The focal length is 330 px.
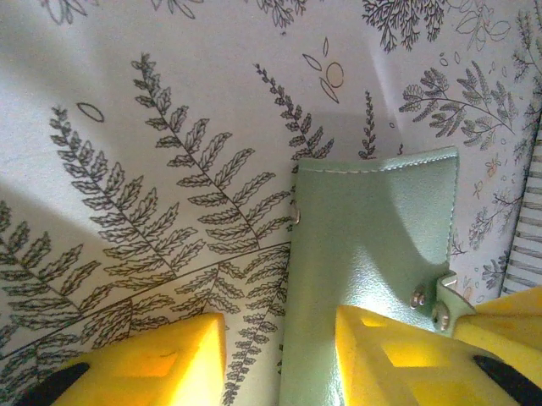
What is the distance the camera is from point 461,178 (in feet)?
0.521

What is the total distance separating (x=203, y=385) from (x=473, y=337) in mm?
81

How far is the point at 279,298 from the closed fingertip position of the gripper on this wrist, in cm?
1.2

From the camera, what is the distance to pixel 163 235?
78 mm

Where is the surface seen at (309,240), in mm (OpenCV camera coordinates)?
(11, 11, 99)

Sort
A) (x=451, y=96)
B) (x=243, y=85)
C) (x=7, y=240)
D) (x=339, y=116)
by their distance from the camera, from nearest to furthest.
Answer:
1. (x=7, y=240)
2. (x=243, y=85)
3. (x=339, y=116)
4. (x=451, y=96)

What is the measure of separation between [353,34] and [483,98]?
3.72 inches

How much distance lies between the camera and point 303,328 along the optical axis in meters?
0.104

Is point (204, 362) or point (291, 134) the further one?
point (291, 134)

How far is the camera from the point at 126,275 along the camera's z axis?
7.5 centimetres

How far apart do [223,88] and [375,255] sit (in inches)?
2.75

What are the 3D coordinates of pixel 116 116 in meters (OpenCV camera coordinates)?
(-0.033, -0.018, 0.068)

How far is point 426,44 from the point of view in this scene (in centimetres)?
12.3

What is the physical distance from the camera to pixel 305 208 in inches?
3.84

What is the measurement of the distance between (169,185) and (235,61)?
0.112 ft

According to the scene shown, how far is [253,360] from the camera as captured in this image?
0.340 feet

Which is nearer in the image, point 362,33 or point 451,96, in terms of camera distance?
point 362,33

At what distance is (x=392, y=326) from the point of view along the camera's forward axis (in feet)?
0.251

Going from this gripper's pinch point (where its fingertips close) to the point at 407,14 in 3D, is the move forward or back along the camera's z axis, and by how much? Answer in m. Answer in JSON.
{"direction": "forward", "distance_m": 0.020}

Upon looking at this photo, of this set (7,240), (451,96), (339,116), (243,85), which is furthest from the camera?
(451,96)

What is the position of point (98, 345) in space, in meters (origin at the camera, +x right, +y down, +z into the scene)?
(-0.040, 0.033, 0.075)

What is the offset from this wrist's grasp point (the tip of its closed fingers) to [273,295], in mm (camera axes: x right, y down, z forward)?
(-2, -6, 9)

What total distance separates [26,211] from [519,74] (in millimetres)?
222

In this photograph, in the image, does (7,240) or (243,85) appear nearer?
(7,240)

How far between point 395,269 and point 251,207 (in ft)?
0.188

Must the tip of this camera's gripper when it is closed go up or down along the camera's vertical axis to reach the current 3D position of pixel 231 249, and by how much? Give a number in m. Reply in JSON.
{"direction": "up", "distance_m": 0.022}

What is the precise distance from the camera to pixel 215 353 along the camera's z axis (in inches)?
3.32
